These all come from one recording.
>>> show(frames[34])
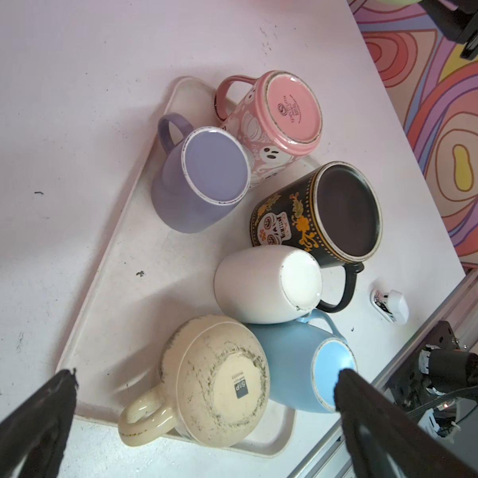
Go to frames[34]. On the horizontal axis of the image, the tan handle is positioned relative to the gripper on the left.
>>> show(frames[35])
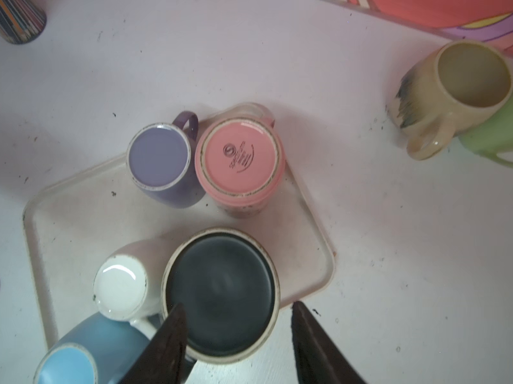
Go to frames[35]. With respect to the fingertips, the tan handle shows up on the right side of the frame.
